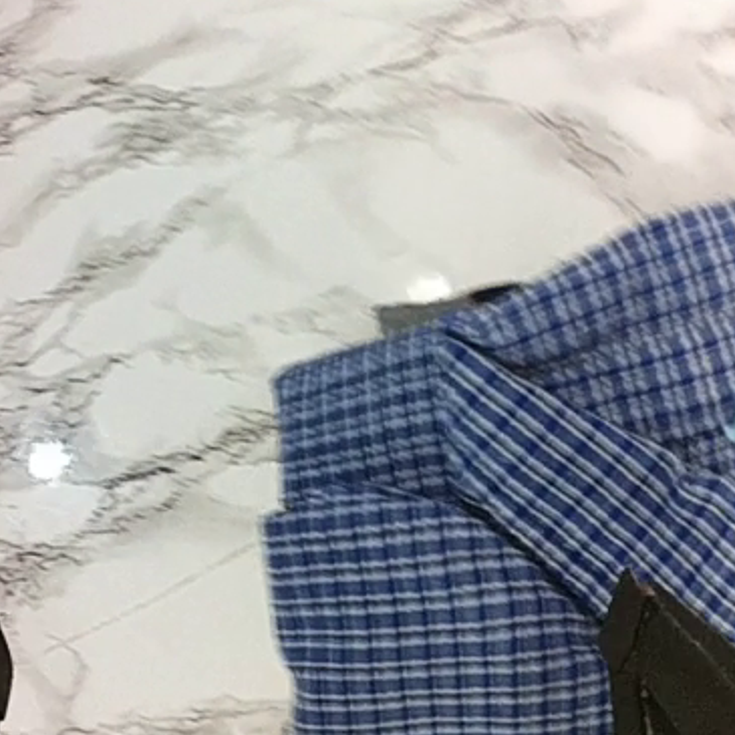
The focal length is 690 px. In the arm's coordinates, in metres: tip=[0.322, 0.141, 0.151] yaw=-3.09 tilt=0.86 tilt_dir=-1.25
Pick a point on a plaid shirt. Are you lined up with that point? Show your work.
Plaid shirt: pixel (518, 450)
Going straight down, the gripper lands at: (378, 612)
Gap right in the image ~ 0.037 m
Gap up in the image ~ 0.038 m
Image right, in the arm's axes = (cos(yaw), sin(yaw)) = (cos(-3.09), sin(-3.09)) = (-0.999, -0.052)
Image up, in the arm's axes = (-sin(yaw), cos(yaw)) = (0.052, -0.999)
Move = gap right * image right + gap up * image up = 0.037 * (-0.999, -0.052) + 0.038 * (0.052, -0.999) = (-0.035, -0.040) m
Goal = tip + move = (0.322, 0.141) + (-0.035, -0.040) = (0.287, 0.101) m
Length of the move = sqrt((-0.035)**2 + (-0.040)**2) = 0.053 m
Lined up (within 0.02 m)? 0.053 >= 0.02, so no
